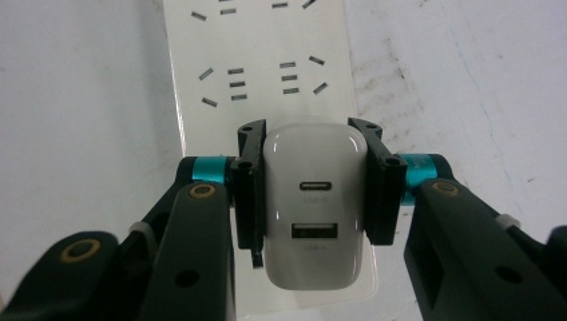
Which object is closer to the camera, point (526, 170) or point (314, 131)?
point (314, 131)

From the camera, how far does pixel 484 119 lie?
0.168 m

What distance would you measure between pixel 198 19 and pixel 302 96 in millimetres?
63

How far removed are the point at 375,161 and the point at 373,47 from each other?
106 millimetres

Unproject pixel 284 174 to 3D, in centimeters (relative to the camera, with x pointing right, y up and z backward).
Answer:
(0.1, -0.4, -9.5)

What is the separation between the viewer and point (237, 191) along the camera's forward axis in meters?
0.084

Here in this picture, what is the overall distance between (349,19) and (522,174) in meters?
0.135

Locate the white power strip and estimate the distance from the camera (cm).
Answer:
(260,74), 13.8 cm

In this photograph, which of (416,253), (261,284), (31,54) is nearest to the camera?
(416,253)

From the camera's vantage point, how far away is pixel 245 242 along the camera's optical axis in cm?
9.1

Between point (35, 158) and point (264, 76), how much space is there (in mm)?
142

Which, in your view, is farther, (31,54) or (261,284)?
(31,54)

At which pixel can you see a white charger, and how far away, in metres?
[314,206], 0.096 metres

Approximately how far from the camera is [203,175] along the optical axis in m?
0.090

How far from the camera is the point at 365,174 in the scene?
95mm

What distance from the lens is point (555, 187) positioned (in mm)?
167

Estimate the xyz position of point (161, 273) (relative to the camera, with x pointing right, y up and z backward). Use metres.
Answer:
(-0.022, -0.020, -0.052)

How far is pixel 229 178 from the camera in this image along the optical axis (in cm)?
9.0

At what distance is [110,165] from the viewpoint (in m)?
0.166
